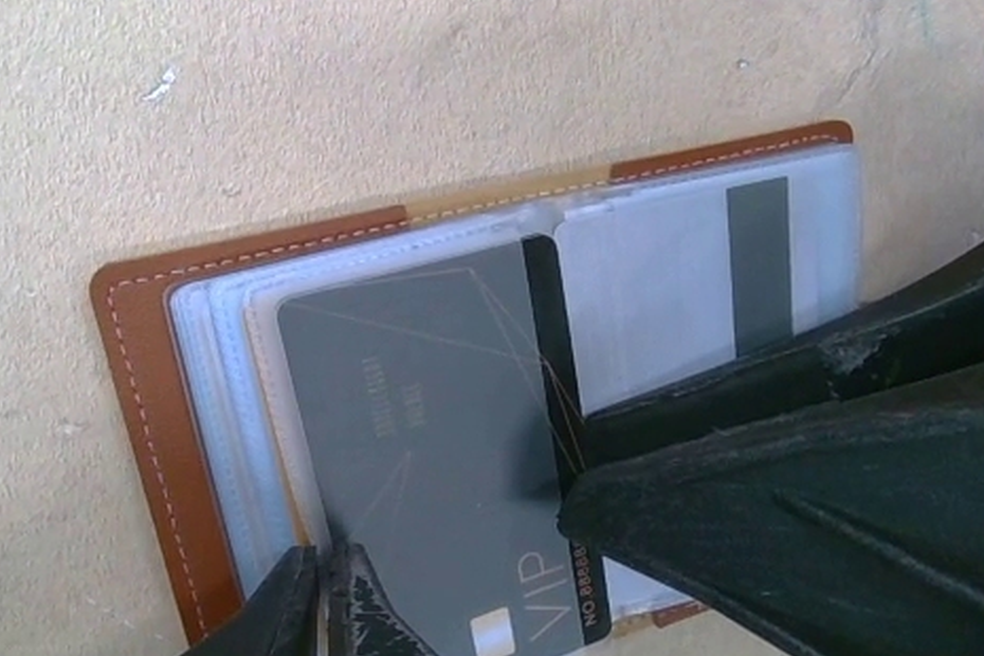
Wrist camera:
Would the gripper be moving away from the brown leather card holder at x=138, y=420 if it traveled left?
a. Yes
b. No
b
Horizontally, is the gripper to the left or right of the grey VIP card at x=424, y=441 in the frame?
a. right
b. left
b
Would a 0.038 metres advance along the gripper axis move the fingertips beyond the level of the brown leather card holder at x=138, y=420?
a. Yes
b. No
a
